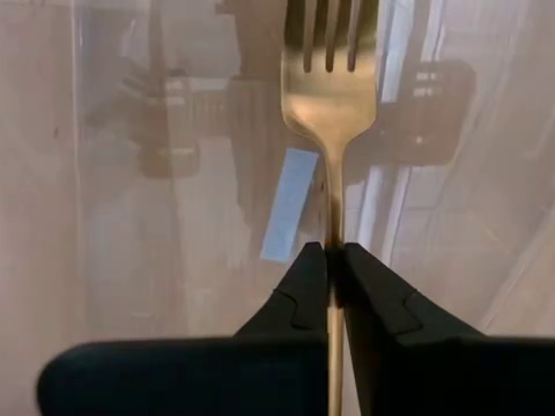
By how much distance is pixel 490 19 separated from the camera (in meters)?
0.09

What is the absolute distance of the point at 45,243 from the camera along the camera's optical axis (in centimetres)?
12.1

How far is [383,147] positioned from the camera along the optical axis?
10.9cm

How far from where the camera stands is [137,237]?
0.12 m

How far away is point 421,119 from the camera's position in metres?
0.11

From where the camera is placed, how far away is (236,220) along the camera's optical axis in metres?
0.12

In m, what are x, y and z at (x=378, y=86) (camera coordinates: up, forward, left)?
(0.033, 0.101, -0.028)

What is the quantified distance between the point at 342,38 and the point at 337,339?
0.07 m

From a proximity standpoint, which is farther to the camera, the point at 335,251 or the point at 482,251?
the point at 482,251

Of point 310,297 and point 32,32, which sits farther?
point 32,32

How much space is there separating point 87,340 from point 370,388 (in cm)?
11.3

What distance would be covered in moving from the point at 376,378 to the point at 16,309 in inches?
5.01

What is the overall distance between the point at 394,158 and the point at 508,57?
4.0cm

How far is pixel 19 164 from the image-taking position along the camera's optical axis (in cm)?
10.9

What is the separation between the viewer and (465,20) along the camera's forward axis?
9.4cm

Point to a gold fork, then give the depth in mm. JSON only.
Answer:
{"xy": [330, 104], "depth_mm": 93}

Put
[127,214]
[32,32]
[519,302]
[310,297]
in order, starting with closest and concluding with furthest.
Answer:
1. [310,297]
2. [32,32]
3. [127,214]
4. [519,302]

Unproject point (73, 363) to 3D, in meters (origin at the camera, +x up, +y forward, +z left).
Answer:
(-0.015, 0.036, 0.019)
